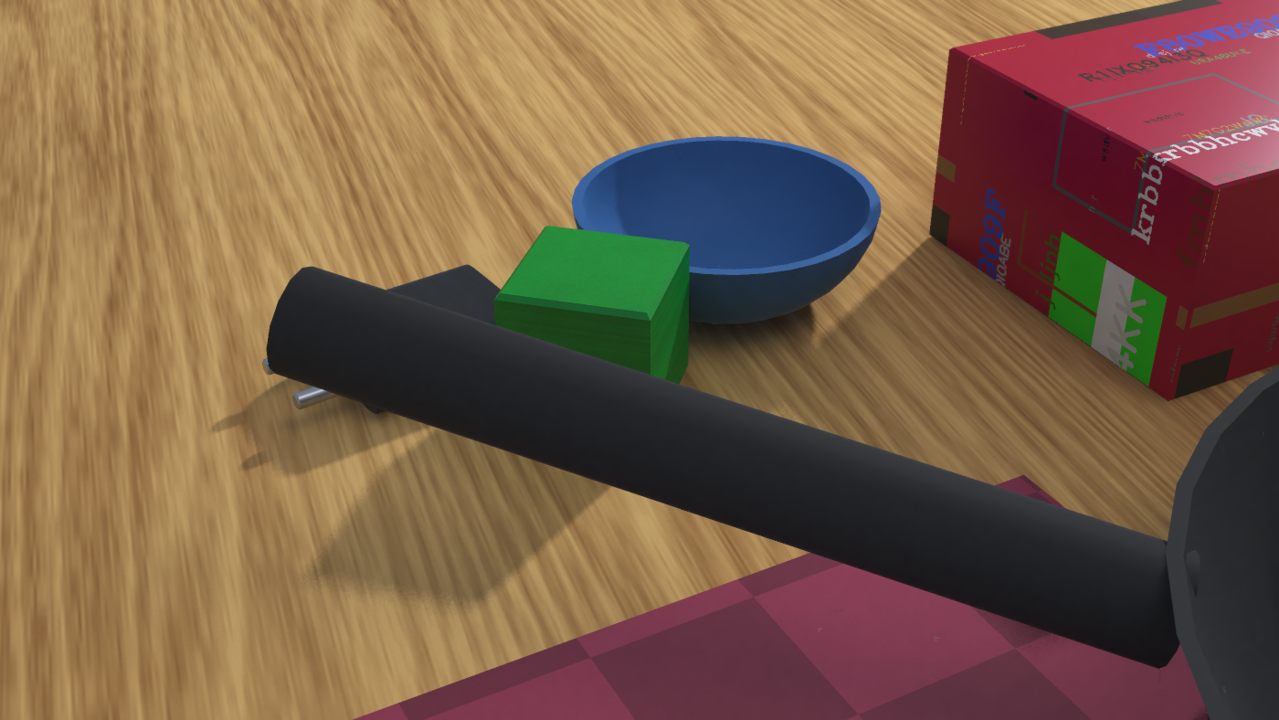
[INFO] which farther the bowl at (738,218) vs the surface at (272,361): The bowl at (738,218)
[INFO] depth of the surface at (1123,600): 260 millimetres
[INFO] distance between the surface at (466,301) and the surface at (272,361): 113 millimetres
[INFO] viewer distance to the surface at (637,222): 447 millimetres
